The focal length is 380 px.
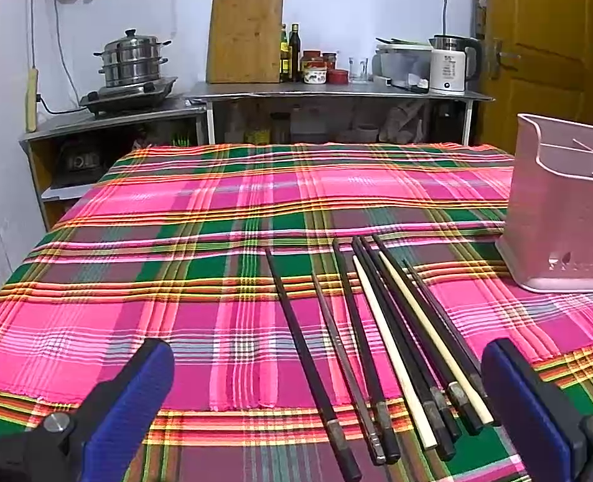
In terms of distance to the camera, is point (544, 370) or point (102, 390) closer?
point (102, 390)

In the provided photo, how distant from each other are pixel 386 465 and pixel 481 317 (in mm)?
145

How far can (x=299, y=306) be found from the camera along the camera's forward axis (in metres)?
0.289

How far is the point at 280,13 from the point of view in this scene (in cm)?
142.9

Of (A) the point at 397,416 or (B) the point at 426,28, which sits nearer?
(A) the point at 397,416

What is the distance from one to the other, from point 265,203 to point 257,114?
1.229 m

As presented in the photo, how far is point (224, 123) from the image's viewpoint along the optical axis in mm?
1514

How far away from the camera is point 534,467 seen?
63 millimetres

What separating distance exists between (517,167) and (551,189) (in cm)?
6.9

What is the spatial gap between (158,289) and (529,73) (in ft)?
5.768

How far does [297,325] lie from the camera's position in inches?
10.54

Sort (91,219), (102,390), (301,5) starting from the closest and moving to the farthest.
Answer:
(102,390)
(91,219)
(301,5)

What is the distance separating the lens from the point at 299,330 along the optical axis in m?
0.264

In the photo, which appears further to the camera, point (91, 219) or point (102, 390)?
point (91, 219)

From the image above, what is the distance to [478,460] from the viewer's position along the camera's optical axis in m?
0.163

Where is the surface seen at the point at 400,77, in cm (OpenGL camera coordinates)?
(43.8, 70.1, -149.6)

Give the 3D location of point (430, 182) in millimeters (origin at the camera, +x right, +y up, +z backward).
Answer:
(184, 80, -500)

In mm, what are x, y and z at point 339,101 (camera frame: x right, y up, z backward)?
(186, 621, -1628)

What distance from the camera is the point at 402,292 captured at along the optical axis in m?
0.295

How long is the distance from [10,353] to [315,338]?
238 mm

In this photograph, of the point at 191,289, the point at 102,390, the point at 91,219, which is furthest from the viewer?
the point at 91,219

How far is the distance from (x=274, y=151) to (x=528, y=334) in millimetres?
509

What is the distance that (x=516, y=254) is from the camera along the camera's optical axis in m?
0.311
